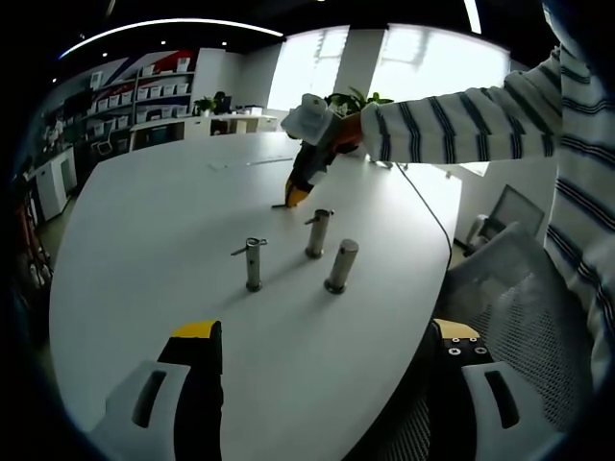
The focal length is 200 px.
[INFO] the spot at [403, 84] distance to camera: 1939 mm.
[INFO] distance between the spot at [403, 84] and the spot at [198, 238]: 2856 mm.
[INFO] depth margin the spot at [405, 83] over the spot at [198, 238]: 1660 mm.
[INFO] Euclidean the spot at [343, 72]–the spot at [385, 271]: 3228 mm.
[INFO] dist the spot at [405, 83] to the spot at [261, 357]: 2938 mm.
